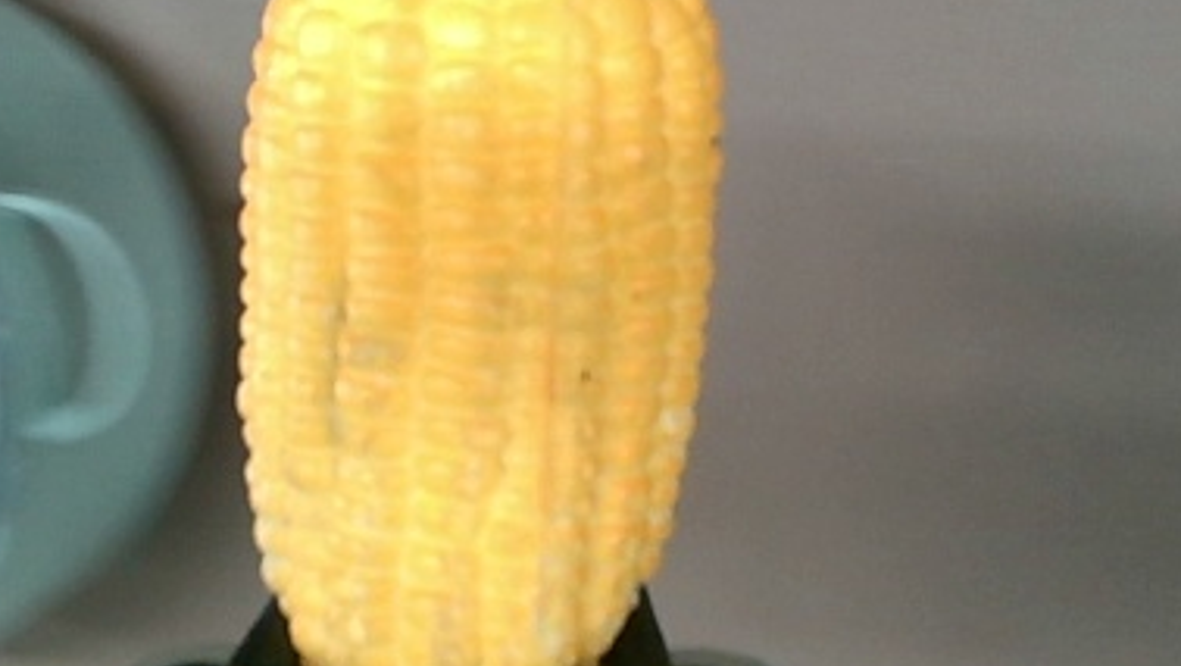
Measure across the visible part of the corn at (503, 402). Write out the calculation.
Actual size ~ 4.7 cm
Endpoints: (241, 399), (691, 405)
Apparent size = sqrt((691 - 241)**2 + (405 - 399)**2) = 450 px
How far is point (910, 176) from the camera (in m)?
0.404
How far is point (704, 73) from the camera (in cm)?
12.5
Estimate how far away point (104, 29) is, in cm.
45.3
